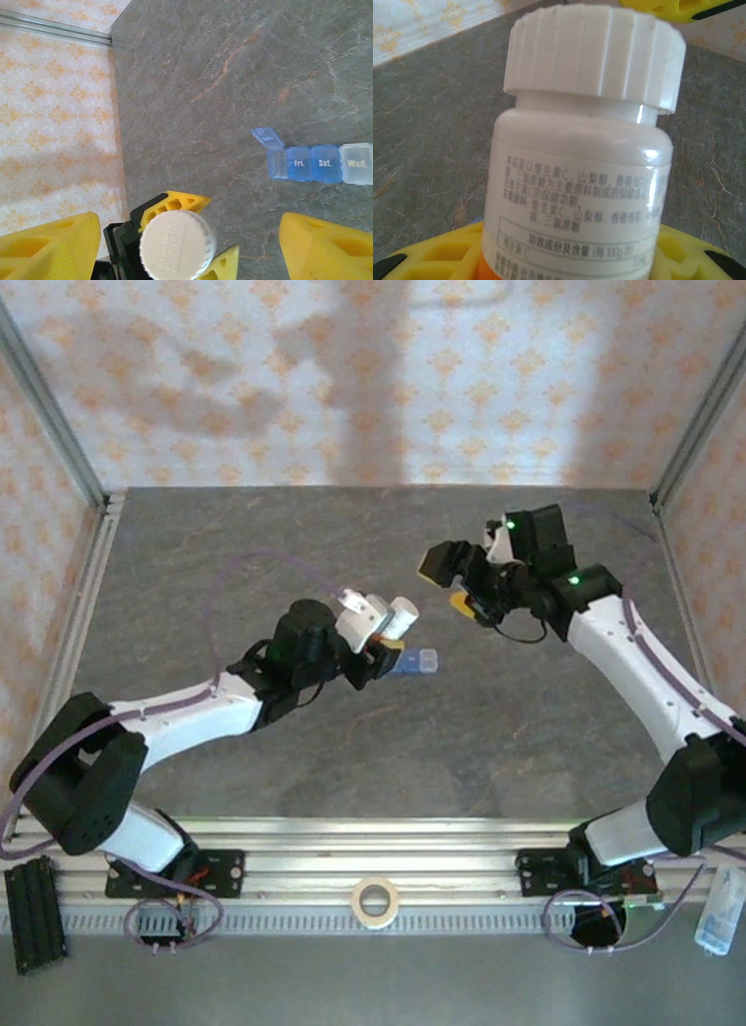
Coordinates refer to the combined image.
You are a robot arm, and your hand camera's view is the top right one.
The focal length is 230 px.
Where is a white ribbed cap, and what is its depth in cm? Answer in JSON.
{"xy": [594, 52], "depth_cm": 4.9}
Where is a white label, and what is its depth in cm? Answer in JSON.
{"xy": [577, 204], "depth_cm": 4.9}
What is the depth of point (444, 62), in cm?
43.0
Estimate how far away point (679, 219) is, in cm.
25.1
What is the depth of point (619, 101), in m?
0.051
